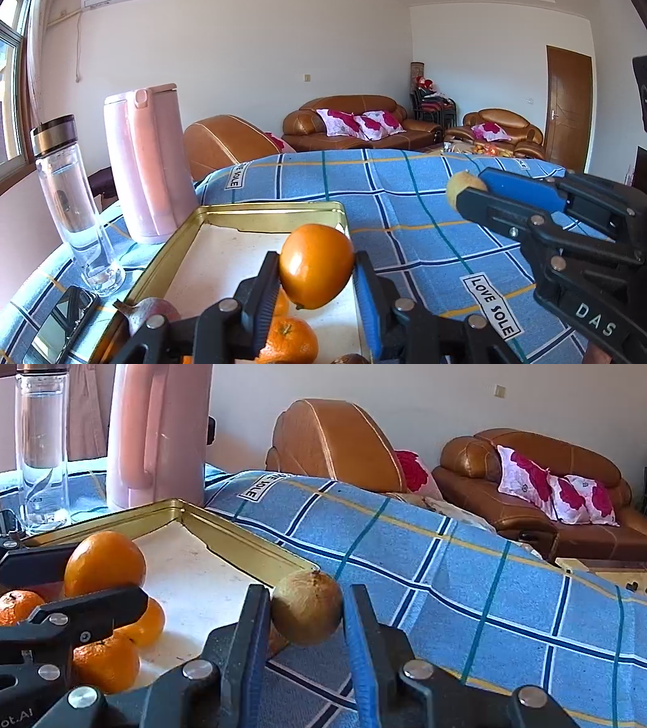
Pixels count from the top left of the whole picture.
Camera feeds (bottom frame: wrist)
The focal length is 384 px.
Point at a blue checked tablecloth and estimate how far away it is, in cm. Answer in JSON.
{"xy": [549, 630], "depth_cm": 29.7}
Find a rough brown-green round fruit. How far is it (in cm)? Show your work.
Position in the image: (306, 607)
Edge pixels: (306, 571), (306, 645)
Span in pixels = 645 - 571 = 74 px
True span ≈ 2.4 cm
Distance from the camera = focal length * true span / span in pixels = 384 * 2.4 / 74 = 12.5 cm
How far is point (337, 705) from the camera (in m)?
0.233
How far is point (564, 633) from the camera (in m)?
0.288
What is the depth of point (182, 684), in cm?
7.2
